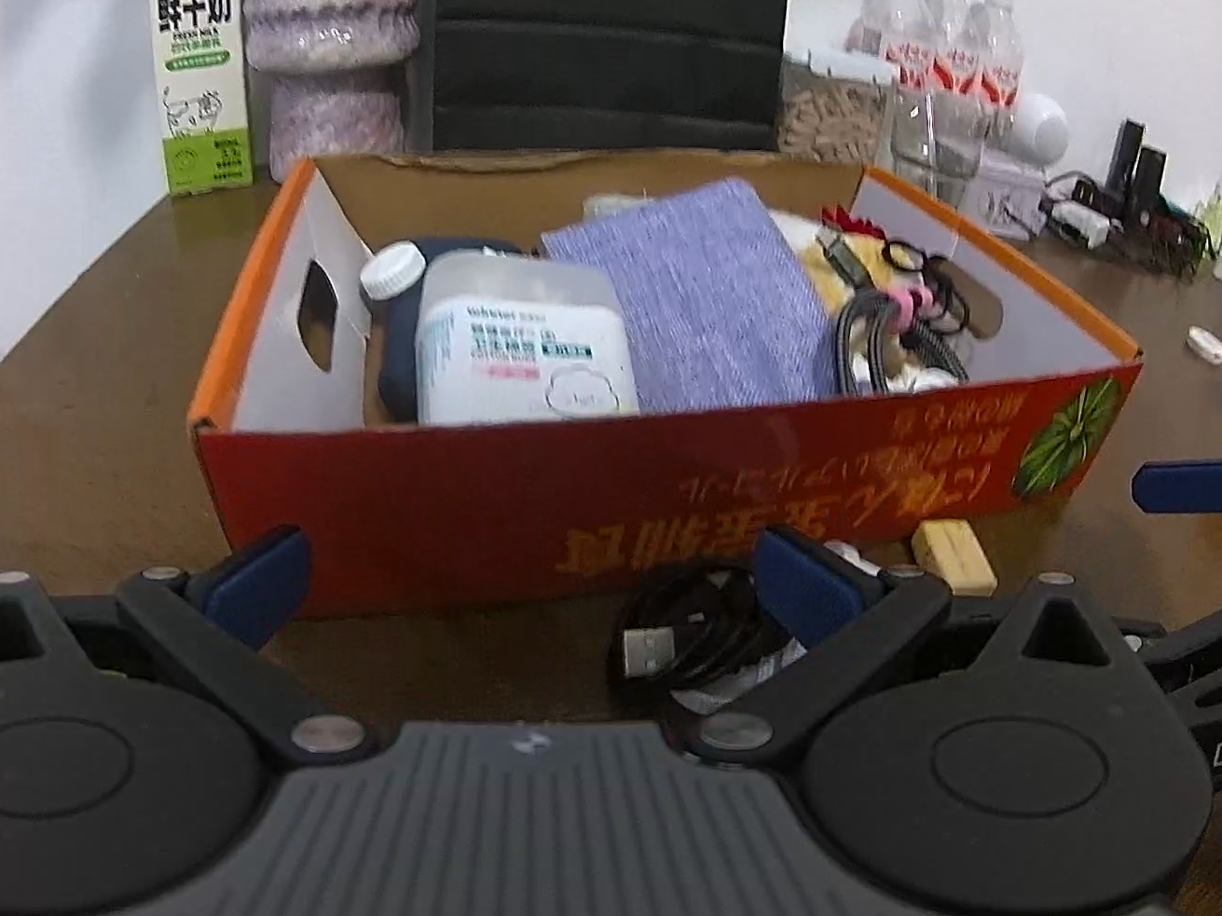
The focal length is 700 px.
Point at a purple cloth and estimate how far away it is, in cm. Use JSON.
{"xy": [723, 313], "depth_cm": 26.3}
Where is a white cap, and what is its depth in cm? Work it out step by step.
Position in the image: (397, 267)
Edges: (363, 288), (421, 253)
Apparent span = √((421 − 363)² + (288 − 253)²) = 68 px
Real span ≈ 3.0 cm
Distance from the camera = focal length × real span ÷ apparent span = 700 × 3.0 ÷ 68 = 30.9 cm
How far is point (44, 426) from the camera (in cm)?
25.3
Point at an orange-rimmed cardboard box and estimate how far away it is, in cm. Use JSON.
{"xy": [412, 519], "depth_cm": 16.6}
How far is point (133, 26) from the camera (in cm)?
51.3
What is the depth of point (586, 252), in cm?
29.3
